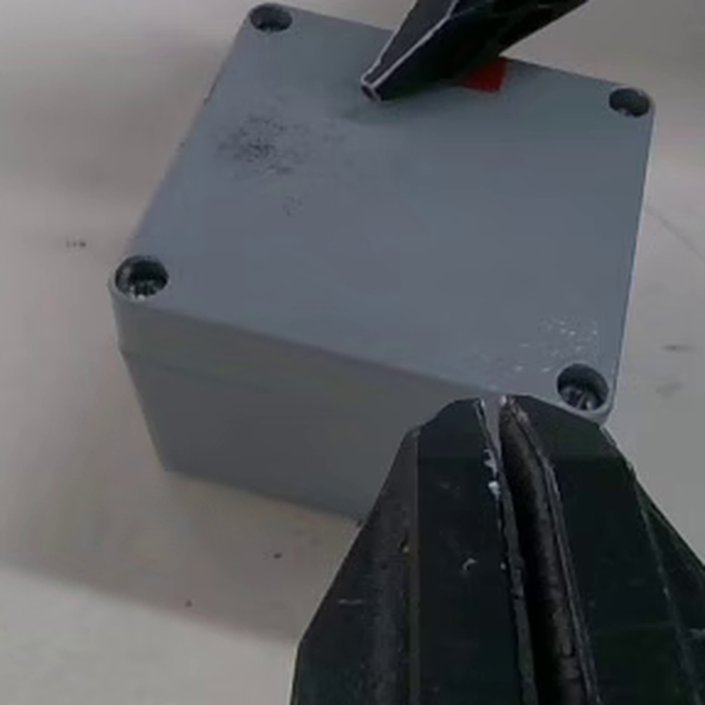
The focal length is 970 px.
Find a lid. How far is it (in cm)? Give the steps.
Pixel: (389, 217)
Opposite edges: (179, 152), (631, 259)
Apparent size = √((631 - 179)² + (259 - 152)²) = 464 px
Real size ≈ 7.2 cm
Distance from the camera = focal length × real size / apparent size = 970 × 7.2 / 464 = 15.1 cm
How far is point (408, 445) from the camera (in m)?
0.081
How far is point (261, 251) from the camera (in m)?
0.141
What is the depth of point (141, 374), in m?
0.149
